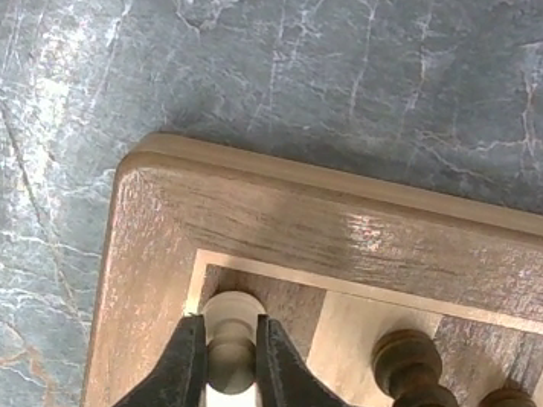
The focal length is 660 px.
distance from camera to the spot at (371, 398)? Answer in a sentence. The distance from the camera to the spot at (371, 398) comes out to 17.0 centimetres.
how far apart the spot at (188, 255) and the spot at (531, 179)
Answer in a sentence. Measured in 3D, the distance from the spot at (188, 255) to the spot at (531, 179) is 9.4 centimetres.
Give the depth of the spot at (464, 173) relative to the camera. Answer in a sentence. The camera is separated from the spot at (464, 173) by 17.9 centimetres.
What distance is the spot at (70, 189) from the camera at? Tell me briefly. The depth of the spot at (70, 189) is 17.9 centimetres.
Give the depth of the spot at (188, 255) relative to the camera. Answer in a sentence. The camera sees the spot at (188, 255) at a depth of 15.8 centimetres.
Depth to the spot at (531, 179), please. Answer in a sentence. From the lens, the spot at (531, 179) is about 17.9 centimetres away.
